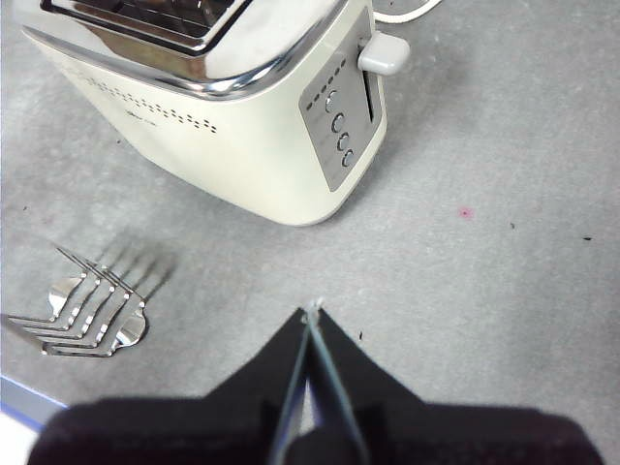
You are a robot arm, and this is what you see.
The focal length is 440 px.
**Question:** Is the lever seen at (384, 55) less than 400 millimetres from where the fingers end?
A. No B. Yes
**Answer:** B.

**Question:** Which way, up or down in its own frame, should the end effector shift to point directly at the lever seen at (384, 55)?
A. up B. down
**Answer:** A.

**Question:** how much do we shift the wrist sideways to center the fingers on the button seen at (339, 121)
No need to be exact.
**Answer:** 15 millimetres right

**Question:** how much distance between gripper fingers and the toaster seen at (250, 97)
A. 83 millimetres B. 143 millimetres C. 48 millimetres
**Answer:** B.

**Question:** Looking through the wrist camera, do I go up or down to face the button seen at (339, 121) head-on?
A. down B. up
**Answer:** B.

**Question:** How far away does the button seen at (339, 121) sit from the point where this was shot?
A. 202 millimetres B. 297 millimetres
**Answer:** B.

